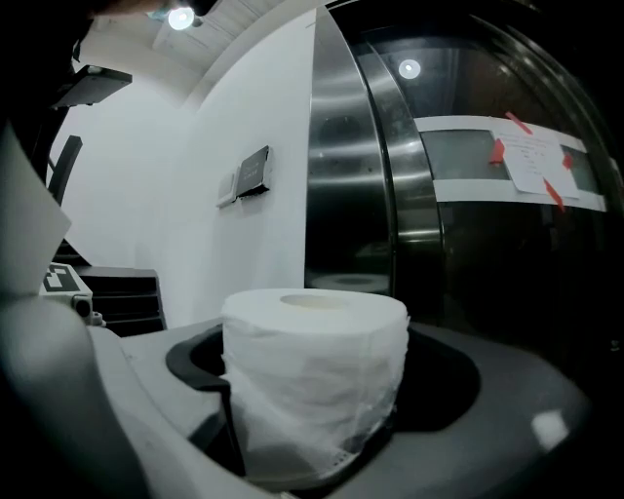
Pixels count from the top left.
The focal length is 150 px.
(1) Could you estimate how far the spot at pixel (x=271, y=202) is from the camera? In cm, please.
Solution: Approximately 23.7 cm.
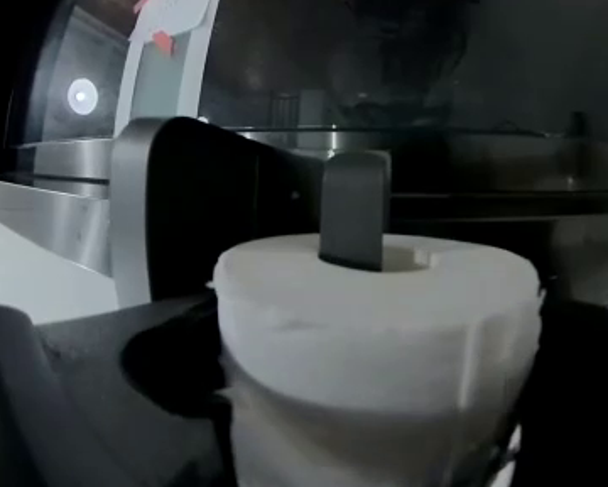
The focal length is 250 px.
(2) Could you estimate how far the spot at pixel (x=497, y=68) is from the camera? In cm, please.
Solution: Approximately 25.3 cm.
